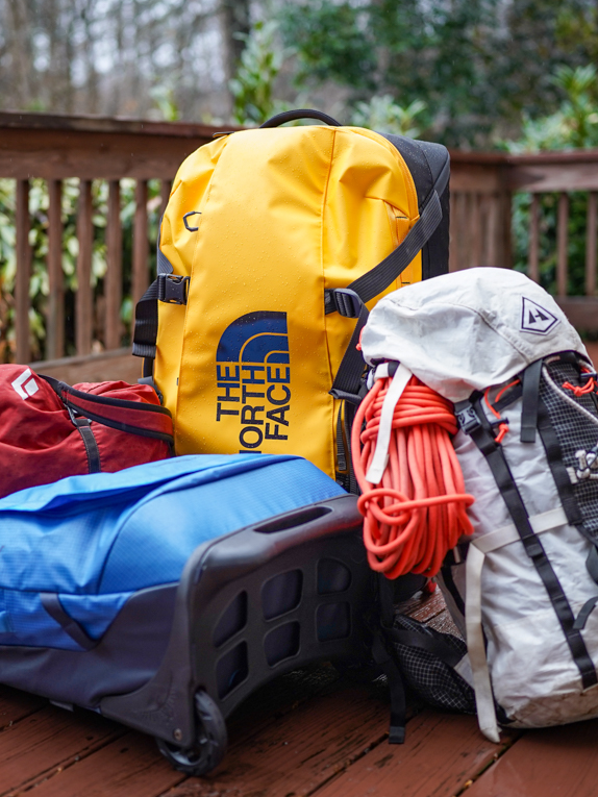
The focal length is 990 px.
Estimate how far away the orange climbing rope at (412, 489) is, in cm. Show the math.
Edge pixels: (395, 374), (433, 576)
Real size ≈ 27.3 cm
Apparent size = √((433 − 395)² + (576 − 374)²) = 206 px
Distance from the camera = focal length × real size / apparent size = 990 × 27.3 / 206 = 131.2 cm
